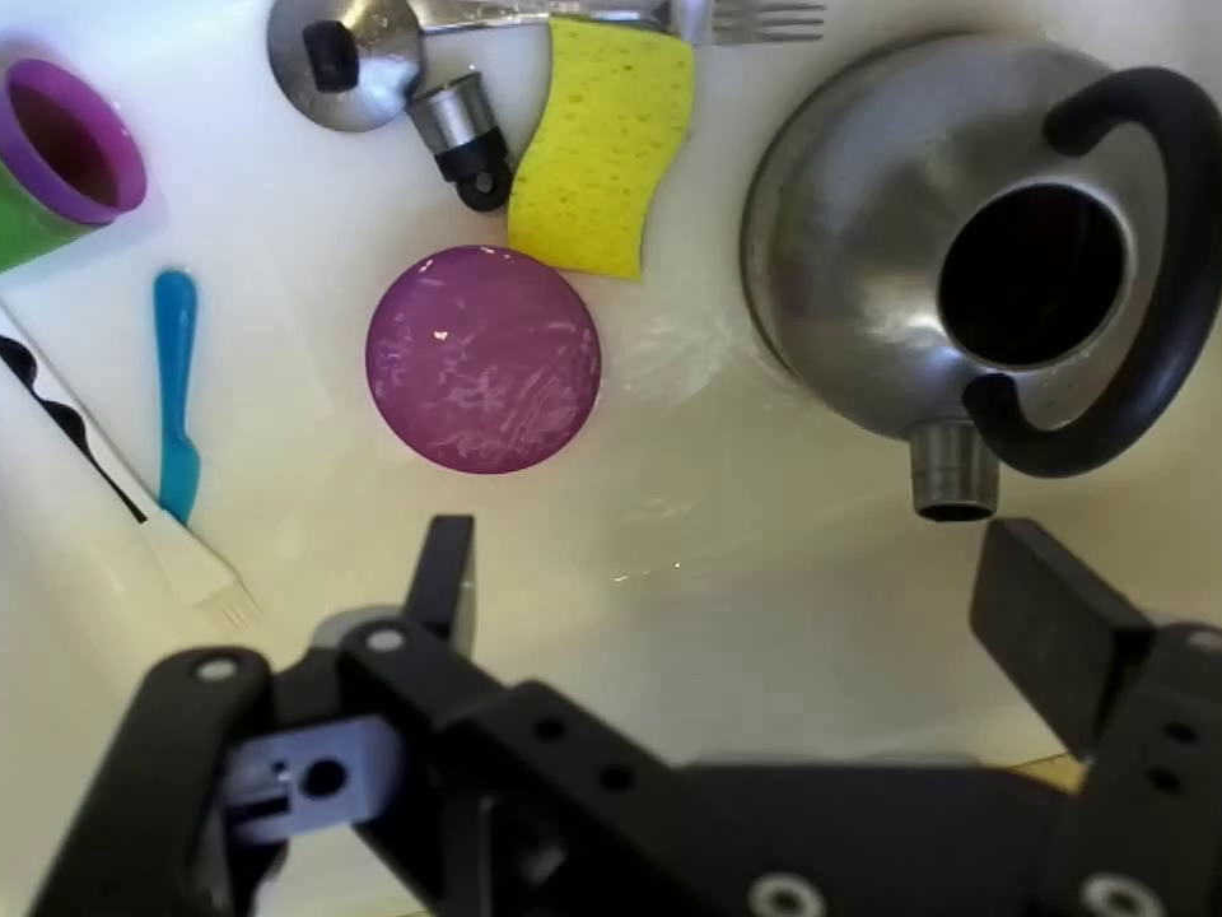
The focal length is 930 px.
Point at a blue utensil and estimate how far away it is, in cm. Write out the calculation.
Position in the image: (176, 396)
Endpoints: (174, 269), (178, 520)
Apparent span = √((178 − 174)² + (520 − 269)²) = 251 px
True span ≈ 14.8 cm
Depth = focal length × true span ÷ apparent span = 930 × 14.8 ÷ 251 = 54.8 cm
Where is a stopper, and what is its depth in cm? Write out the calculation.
Position in the image: (463, 135)
Endpoints: (440, 85), (501, 206)
Apparent span = √((501 − 440)² + (206 − 85)²) = 136 px
True span ≈ 6.4 cm
Depth = focal length × true span ÷ apparent span = 930 × 6.4 ÷ 136 = 43.8 cm
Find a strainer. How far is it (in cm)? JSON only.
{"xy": [348, 65], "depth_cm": 42.7}
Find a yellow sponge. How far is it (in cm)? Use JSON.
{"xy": [601, 147], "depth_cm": 45.8}
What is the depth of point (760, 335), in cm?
51.0
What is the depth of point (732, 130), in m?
0.471
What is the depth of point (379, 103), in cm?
45.8
